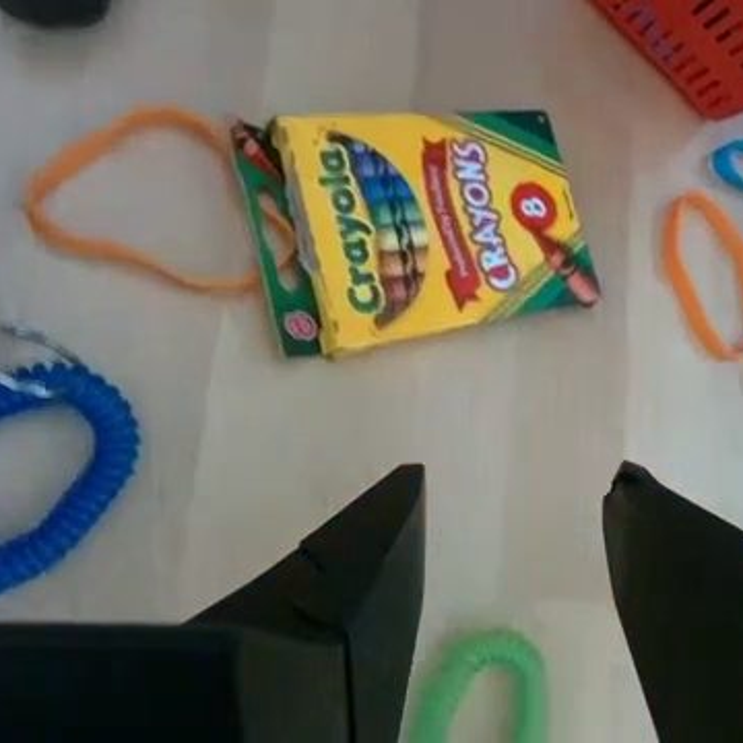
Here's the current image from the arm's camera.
On which side of the gripper's jaws does the red basket @ 741,52 appear in the photo, left or right?

right

Does a forward move of 3 inches leave the gripper's fingertips short of the red basket @ 741,52?

yes

